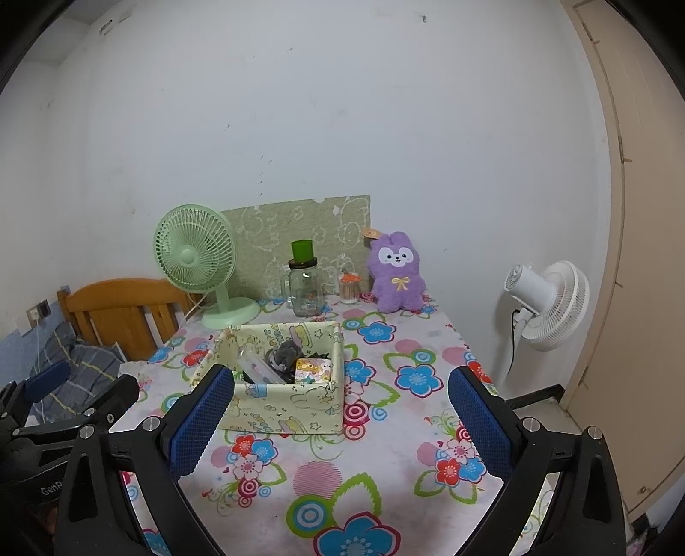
Prompt: To bring the purple plush rabbit seen at (x=398, y=288) toward the green desk fan seen at (x=193, y=238), should the gripper drag it rightward in the image?
Response: no

Prompt: If the purple plush rabbit seen at (x=398, y=288) tows the green desk fan seen at (x=193, y=238) behind it, which way is the pair heading in the image, right or left?
Response: right

